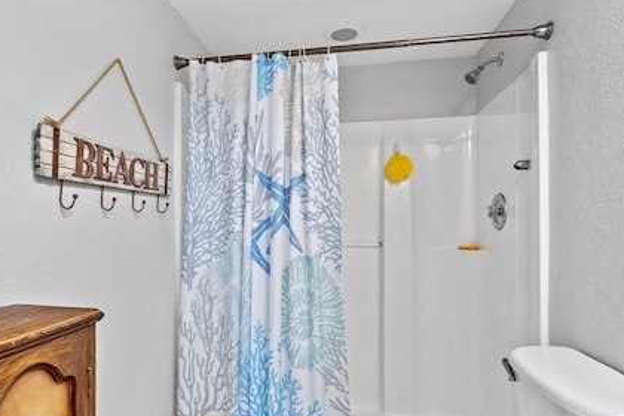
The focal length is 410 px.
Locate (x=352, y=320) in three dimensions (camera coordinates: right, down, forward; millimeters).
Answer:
(221, 646, 2362)

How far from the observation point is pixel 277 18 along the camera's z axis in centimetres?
196

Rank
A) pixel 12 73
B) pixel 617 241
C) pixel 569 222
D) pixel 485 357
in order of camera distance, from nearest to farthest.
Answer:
pixel 12 73
pixel 617 241
pixel 569 222
pixel 485 357

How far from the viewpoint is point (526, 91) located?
1691 millimetres

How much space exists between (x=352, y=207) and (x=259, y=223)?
0.86 meters

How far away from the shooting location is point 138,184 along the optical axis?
1408 millimetres

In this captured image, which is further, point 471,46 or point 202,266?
point 471,46

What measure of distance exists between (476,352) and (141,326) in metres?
1.63

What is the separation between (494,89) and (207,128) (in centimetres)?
144

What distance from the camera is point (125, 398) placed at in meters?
1.35

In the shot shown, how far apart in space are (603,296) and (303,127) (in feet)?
3.67

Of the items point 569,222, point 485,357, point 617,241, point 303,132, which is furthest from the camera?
point 485,357

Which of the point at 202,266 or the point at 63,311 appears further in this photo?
the point at 202,266

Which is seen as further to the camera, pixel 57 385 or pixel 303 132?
pixel 303 132

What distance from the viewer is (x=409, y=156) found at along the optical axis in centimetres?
238

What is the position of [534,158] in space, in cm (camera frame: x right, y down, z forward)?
(79, -17, 160)

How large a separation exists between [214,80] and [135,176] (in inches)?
23.6

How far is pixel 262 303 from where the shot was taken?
5.43 feet

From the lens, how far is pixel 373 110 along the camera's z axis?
261 cm

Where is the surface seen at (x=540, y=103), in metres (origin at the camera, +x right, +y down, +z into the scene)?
(0.79, -0.36, 1.57)

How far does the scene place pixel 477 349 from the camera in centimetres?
213

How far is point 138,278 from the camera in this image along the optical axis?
1455 mm

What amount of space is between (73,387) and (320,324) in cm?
104
